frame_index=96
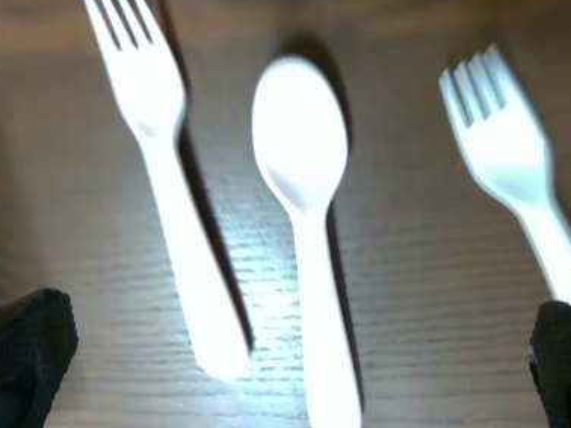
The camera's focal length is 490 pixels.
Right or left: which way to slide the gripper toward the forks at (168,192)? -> From what I can see, left.
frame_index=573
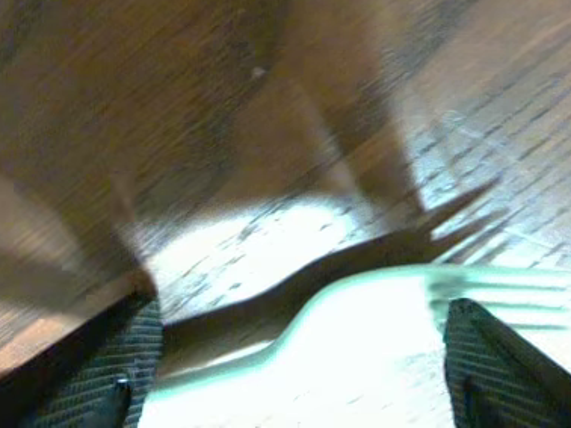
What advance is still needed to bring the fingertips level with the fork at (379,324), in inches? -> Roughly 0.4 in.
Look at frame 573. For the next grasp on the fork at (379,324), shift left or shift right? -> Right, no doubt.
